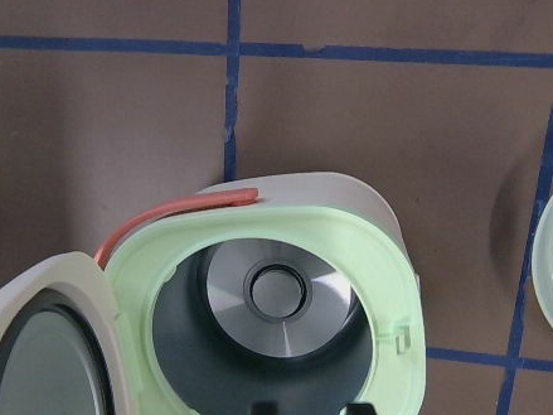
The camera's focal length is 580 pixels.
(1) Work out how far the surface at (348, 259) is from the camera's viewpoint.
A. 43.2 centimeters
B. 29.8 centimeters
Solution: B.
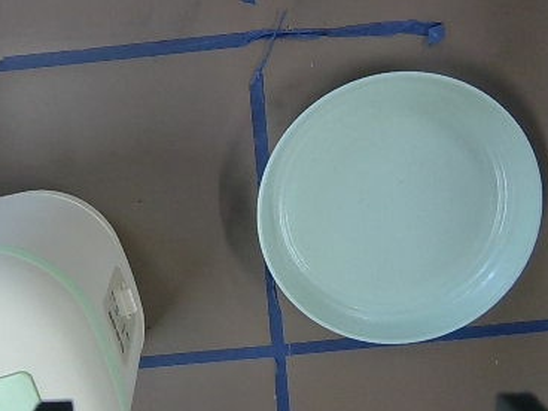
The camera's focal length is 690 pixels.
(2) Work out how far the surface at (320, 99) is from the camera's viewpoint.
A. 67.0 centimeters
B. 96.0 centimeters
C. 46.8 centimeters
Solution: C.
